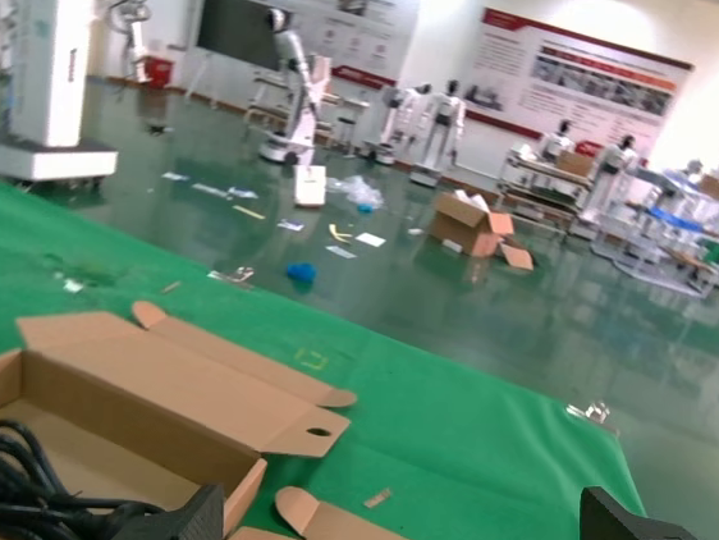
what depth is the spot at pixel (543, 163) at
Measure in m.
6.379
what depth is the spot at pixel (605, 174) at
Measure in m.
6.089
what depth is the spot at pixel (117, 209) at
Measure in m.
2.995
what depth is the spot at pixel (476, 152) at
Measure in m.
6.631
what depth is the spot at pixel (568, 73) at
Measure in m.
6.158
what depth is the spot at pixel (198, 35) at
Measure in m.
7.212
